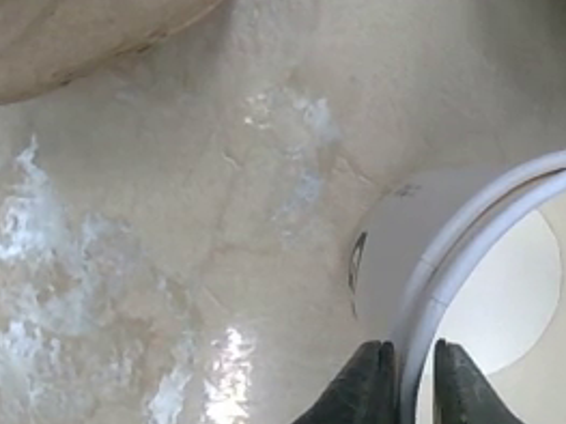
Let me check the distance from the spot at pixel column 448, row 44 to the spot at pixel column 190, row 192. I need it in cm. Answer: 8.9 cm
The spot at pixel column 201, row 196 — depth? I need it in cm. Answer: 25.6 cm
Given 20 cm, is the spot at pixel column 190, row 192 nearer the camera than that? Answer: no
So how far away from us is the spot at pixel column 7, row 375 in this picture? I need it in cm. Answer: 25.7 cm
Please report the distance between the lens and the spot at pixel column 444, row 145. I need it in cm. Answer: 26.1 cm
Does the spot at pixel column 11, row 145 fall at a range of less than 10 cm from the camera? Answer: no
